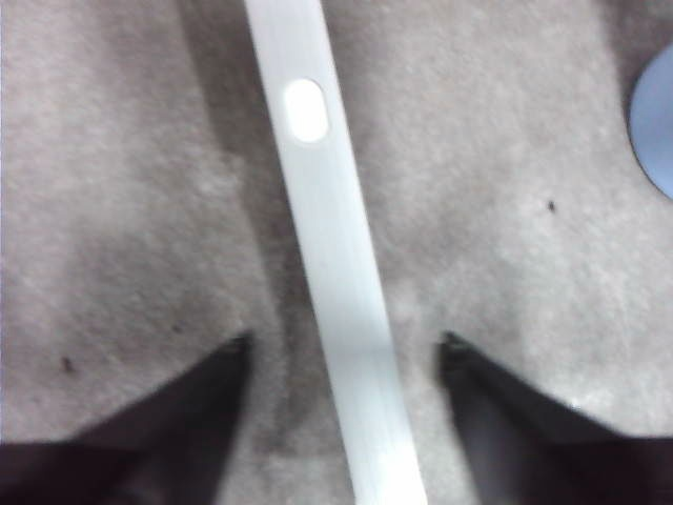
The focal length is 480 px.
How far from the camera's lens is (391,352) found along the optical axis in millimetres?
117

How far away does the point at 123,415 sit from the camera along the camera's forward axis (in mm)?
88

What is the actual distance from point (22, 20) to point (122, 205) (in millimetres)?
60

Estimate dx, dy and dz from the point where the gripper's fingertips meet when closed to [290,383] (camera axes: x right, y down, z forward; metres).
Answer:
(-0.016, 0.008, 0.014)

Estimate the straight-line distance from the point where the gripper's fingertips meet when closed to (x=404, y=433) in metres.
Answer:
0.021

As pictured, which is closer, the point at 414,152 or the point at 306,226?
the point at 306,226

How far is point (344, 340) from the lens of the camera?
117mm

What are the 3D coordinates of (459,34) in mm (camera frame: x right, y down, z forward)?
(35, -68, 149)

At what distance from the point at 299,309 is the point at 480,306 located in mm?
54

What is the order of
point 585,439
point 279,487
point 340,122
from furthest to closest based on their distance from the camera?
1. point 279,487
2. point 340,122
3. point 585,439

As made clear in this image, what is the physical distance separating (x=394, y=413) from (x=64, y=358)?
91 millimetres

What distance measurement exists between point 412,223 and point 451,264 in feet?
0.056

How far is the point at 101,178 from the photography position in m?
0.135

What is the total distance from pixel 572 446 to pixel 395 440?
2.08 inches

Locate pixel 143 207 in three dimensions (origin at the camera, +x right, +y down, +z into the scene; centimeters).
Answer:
(-5.7, -1.3, 13.6)

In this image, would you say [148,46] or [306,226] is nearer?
[306,226]

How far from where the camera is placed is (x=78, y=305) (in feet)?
0.435

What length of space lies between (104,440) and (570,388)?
0.128m

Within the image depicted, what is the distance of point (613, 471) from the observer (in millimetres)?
62

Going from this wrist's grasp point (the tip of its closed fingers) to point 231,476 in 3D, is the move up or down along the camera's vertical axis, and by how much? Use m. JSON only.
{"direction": "down", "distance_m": 0.033}

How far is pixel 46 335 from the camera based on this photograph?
131 mm

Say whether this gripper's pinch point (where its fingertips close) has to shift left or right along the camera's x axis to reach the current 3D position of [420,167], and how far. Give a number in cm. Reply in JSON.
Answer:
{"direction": "right", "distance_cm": 2.2}

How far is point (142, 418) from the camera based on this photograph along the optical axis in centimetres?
8.7

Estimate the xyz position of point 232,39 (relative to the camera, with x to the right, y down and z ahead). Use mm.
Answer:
(-33, -63, 141)

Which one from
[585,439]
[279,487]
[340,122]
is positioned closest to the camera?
[585,439]

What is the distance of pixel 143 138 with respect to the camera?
0.137 meters

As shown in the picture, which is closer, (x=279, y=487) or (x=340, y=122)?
(x=340, y=122)
